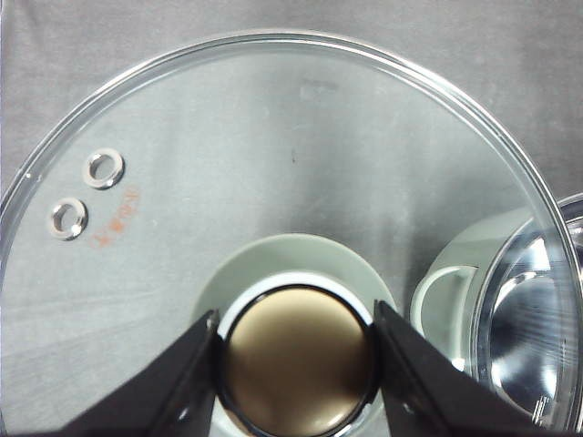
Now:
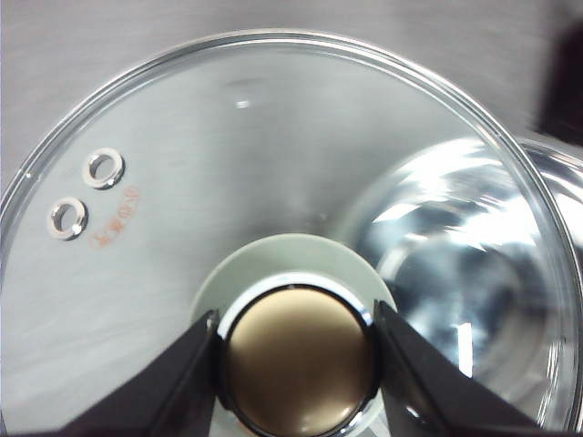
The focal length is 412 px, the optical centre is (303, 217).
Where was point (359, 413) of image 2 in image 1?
moved
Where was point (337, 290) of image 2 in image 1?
moved
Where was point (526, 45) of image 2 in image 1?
out of view
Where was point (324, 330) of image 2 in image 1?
moved
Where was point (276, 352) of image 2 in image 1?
moved
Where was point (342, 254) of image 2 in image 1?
moved
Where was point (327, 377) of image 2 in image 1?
moved
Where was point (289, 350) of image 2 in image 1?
moved
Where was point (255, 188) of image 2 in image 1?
[365, 198]
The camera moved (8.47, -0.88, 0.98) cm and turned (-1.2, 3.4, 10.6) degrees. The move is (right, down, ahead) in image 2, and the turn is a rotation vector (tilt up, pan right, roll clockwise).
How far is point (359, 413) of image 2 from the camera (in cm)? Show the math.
Same point in image 1: it moved, so can't triangulate
Depth by eye ≈ 10.5 cm
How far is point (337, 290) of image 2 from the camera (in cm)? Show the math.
Same point in image 1: it moved, so can't triangulate
Depth by eye ≈ 11.1 cm
